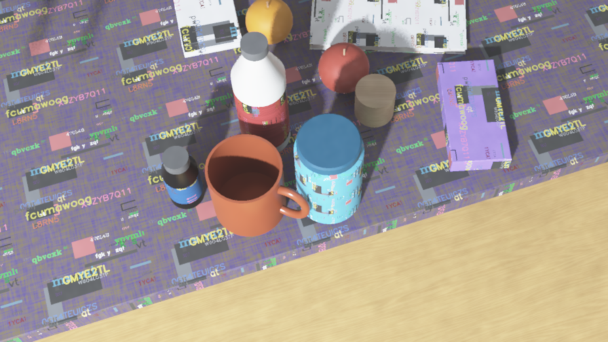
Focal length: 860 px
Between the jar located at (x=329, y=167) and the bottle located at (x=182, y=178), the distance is 18.1 cm.
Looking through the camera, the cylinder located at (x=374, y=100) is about 105.1 cm away.
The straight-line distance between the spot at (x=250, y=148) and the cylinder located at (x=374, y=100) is 16.7 cm.
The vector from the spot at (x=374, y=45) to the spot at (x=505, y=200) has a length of 76.5 cm.
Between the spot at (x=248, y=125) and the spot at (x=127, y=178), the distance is 17.1 cm.
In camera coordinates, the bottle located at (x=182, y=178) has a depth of 97.9 cm.
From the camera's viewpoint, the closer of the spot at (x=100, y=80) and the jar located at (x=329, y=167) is the jar located at (x=329, y=167).
